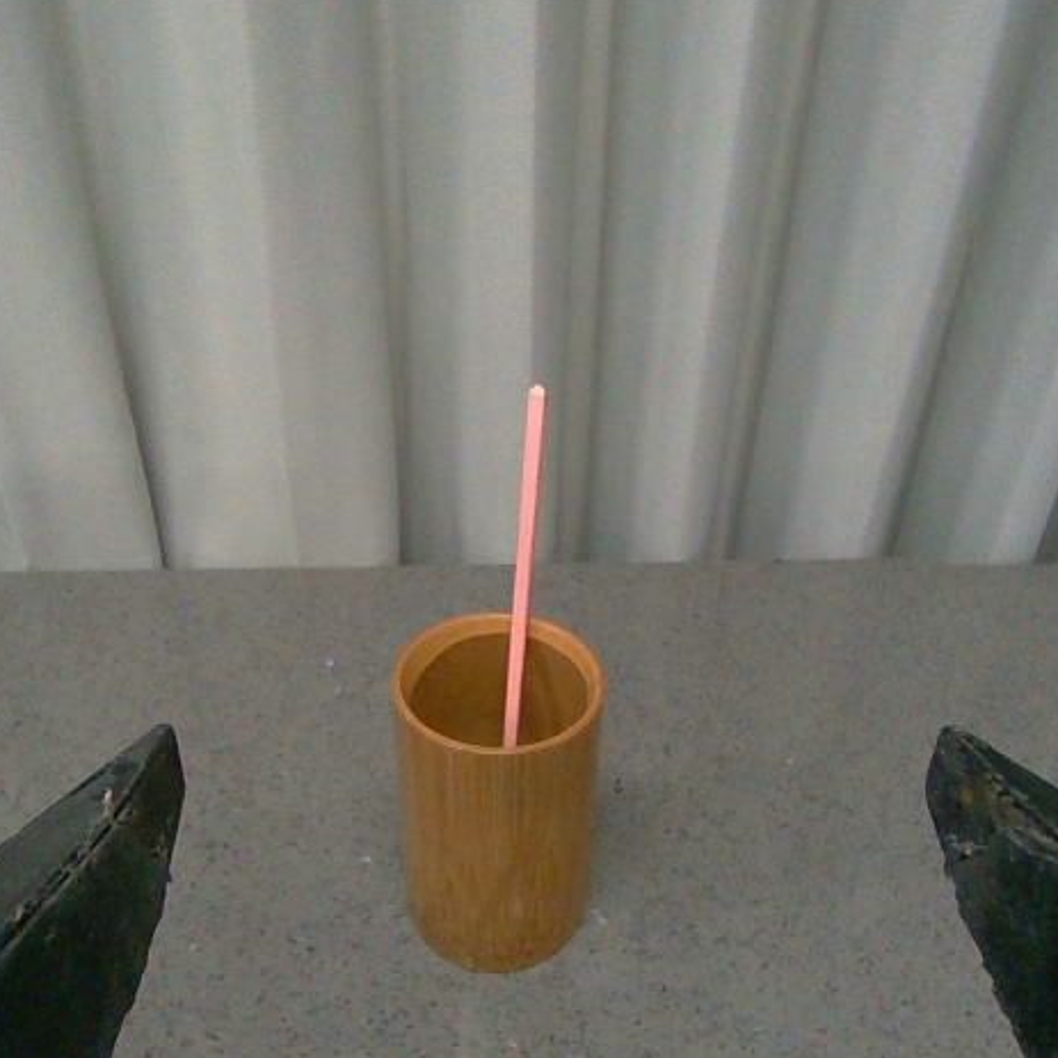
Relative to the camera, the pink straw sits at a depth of 363 millimetres.
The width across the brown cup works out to 72 millimetres.
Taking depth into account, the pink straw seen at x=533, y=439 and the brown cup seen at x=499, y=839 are 153 millimetres apart.
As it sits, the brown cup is 128 millimetres tall.
